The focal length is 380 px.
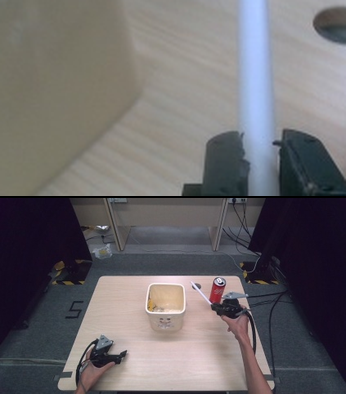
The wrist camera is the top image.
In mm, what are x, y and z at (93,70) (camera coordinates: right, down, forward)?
(-42, -14, 218)

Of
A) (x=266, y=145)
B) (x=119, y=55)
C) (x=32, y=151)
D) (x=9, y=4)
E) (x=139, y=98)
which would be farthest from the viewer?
(x=139, y=98)

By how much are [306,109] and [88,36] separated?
137 millimetres

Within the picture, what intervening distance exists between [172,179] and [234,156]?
0.133m

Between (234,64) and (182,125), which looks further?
(234,64)

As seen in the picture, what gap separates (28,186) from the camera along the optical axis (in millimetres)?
218

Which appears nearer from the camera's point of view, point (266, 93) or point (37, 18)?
point (266, 93)

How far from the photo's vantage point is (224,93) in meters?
0.256

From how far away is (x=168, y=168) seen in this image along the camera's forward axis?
0.730 ft

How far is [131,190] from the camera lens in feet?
0.711

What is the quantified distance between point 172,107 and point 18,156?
0.096 metres

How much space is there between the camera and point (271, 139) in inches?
4.24

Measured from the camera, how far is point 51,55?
19.0cm

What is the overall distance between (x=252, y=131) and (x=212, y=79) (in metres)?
0.160

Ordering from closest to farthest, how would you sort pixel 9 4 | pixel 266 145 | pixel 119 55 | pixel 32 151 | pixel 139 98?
pixel 266 145 < pixel 9 4 < pixel 32 151 < pixel 119 55 < pixel 139 98

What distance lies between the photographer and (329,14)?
305 millimetres

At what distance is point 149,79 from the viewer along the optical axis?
0.905ft

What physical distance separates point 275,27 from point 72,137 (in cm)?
17.3

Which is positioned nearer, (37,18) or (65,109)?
(37,18)

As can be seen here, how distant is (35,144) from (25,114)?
0.83 inches

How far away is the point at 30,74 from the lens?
0.608 feet

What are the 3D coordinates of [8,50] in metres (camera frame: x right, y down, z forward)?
(-0.067, -0.019, 0.168)

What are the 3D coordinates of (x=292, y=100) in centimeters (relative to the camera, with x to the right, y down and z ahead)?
(7.9, 0.2, 24.3)
